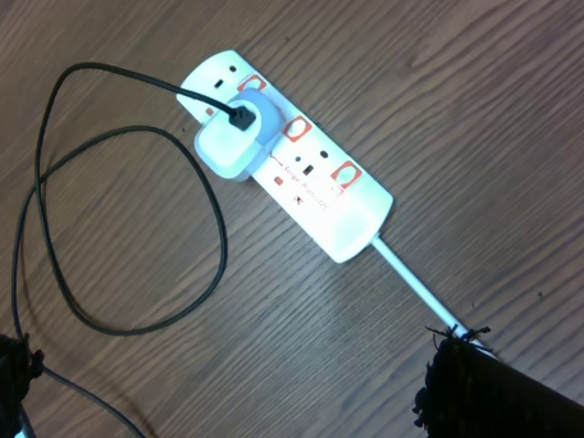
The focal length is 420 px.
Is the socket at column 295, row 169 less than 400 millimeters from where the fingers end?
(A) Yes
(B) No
A

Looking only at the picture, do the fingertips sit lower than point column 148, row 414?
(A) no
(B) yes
A

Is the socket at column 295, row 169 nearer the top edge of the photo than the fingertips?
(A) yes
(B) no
A

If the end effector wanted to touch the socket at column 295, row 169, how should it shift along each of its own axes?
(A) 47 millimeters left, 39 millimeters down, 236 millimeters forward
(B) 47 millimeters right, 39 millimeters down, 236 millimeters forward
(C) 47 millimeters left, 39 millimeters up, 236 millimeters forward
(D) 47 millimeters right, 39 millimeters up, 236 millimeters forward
B

